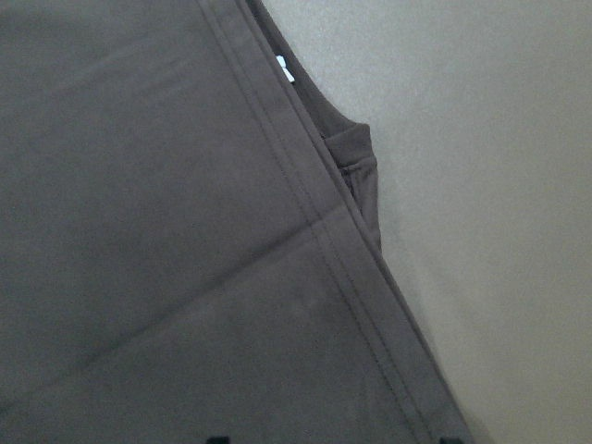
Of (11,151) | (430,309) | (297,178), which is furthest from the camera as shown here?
(11,151)

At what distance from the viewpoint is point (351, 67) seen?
0.237 metres

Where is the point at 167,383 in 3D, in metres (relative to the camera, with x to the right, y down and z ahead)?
(-0.062, 0.078, 0.205)

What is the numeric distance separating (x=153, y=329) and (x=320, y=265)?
8.9 cm

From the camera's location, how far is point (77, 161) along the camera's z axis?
9.55 inches

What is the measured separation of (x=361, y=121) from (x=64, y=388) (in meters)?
0.203

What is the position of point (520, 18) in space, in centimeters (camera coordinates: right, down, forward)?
(12.1, -11.0, 23.1)

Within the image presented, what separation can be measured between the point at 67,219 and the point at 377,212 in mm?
168

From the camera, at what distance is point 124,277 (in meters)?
0.222

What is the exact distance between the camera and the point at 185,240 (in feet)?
0.729

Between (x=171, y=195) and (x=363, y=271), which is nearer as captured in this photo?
(x=363, y=271)

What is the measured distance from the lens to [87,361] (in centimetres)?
21.3

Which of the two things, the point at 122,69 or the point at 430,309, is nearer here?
the point at 430,309

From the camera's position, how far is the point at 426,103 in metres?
0.226

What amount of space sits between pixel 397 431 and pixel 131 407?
0.408 ft

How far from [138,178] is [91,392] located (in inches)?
4.37

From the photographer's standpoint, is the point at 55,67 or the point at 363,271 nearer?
the point at 363,271

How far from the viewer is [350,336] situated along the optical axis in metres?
0.200

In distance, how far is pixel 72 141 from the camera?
0.246 metres

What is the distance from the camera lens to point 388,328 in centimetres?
19.9

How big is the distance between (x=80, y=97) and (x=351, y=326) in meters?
0.203

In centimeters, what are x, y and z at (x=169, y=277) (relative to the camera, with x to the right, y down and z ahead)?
(-6.5, 2.9, 21.8)

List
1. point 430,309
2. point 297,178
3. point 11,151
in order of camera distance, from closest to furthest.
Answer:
point 430,309 → point 297,178 → point 11,151
